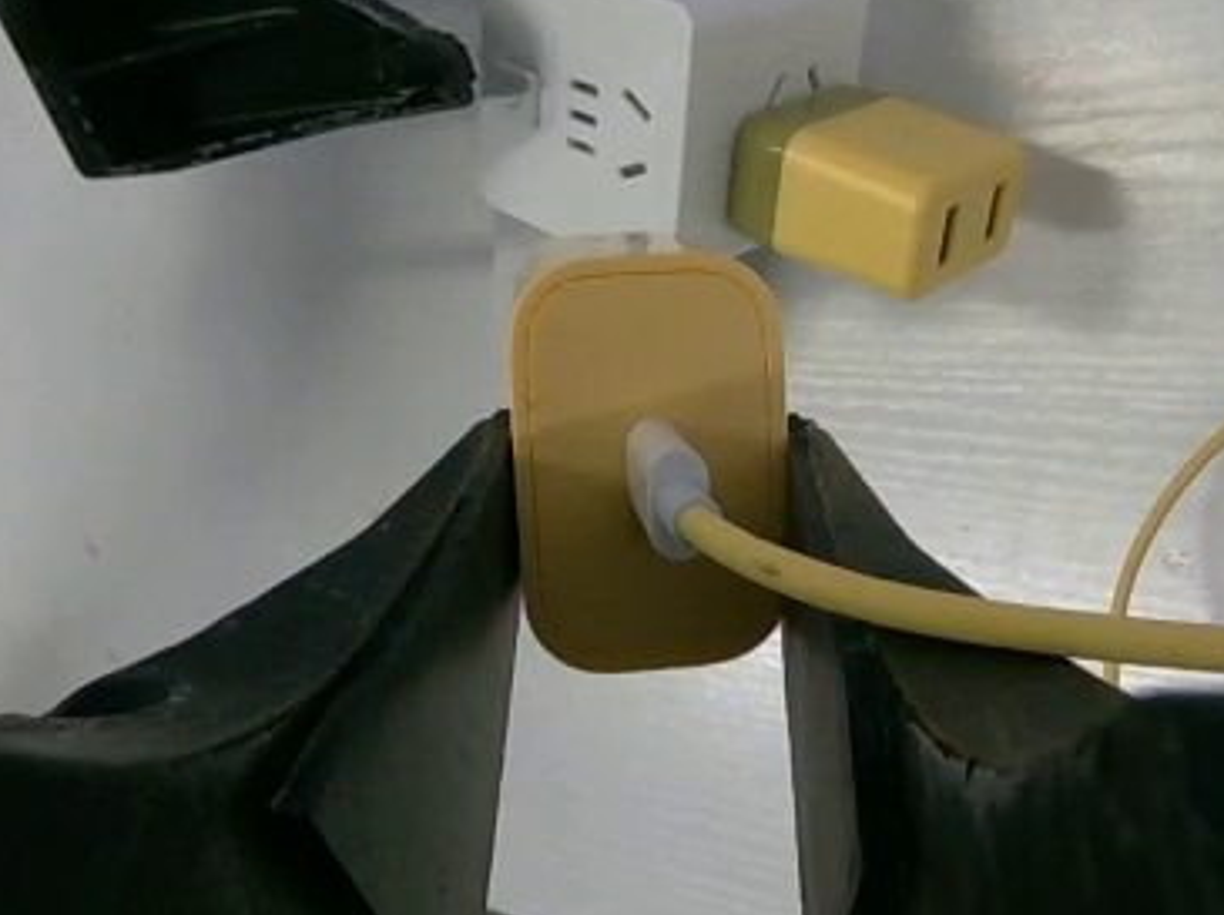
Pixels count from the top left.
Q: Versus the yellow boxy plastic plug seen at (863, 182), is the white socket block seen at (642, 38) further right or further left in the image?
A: left
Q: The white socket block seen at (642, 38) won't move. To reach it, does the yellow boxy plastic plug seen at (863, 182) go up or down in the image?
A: up
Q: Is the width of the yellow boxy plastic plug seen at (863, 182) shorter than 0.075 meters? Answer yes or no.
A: Yes
